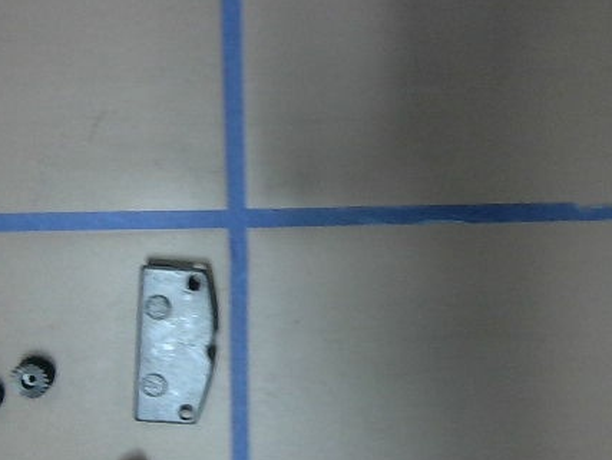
The distance from the camera to the spot at pixel (x=46, y=439) is 37.2 centimeters.
The estimated depth of the spot at pixel (x=591, y=459) from the camera is 38.1 centimeters.
